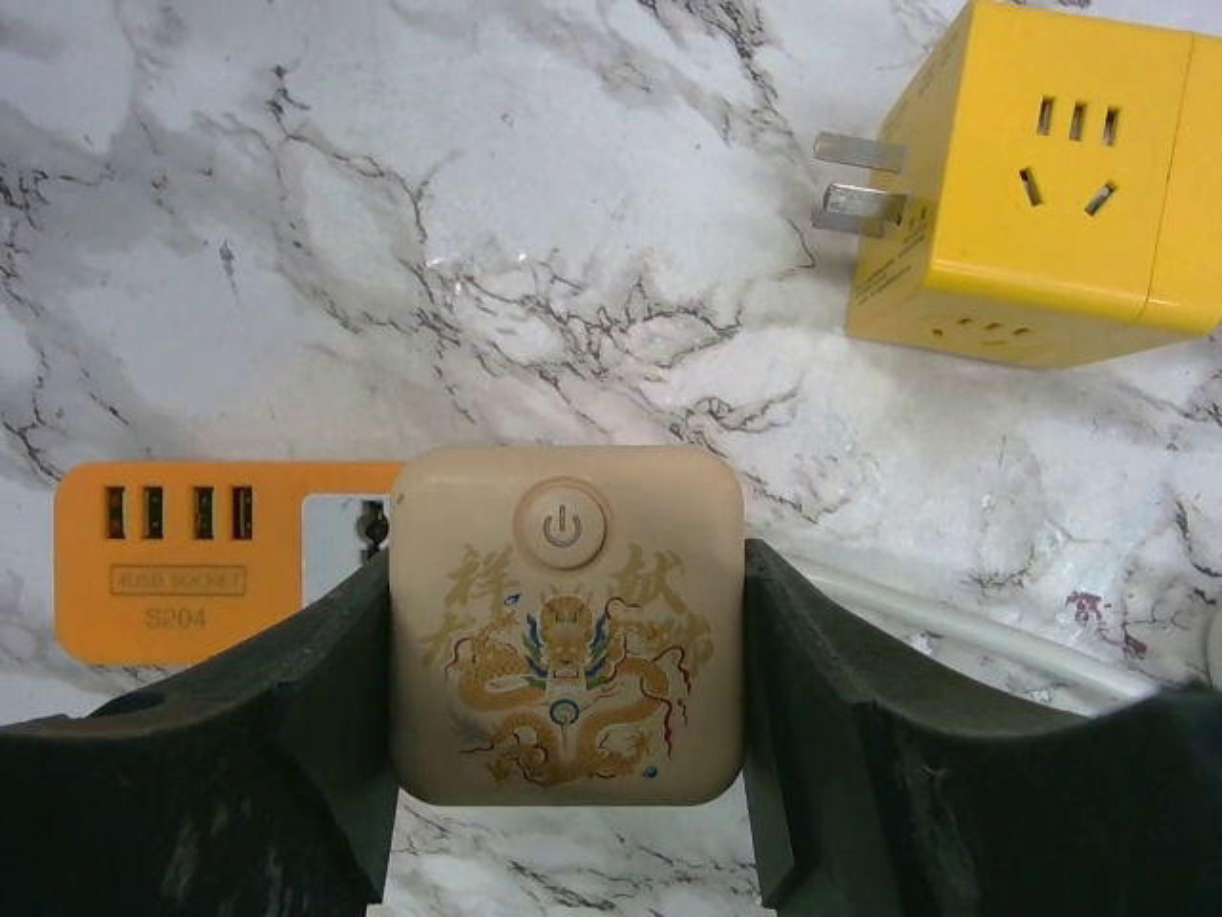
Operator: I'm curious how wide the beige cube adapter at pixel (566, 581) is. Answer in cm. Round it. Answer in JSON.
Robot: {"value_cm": 5}
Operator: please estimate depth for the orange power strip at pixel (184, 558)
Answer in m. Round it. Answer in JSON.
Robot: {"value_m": 0.18}
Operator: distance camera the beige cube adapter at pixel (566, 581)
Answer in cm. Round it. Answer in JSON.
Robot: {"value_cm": 11}
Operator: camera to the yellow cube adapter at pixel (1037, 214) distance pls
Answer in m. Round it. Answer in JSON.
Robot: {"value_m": 0.14}
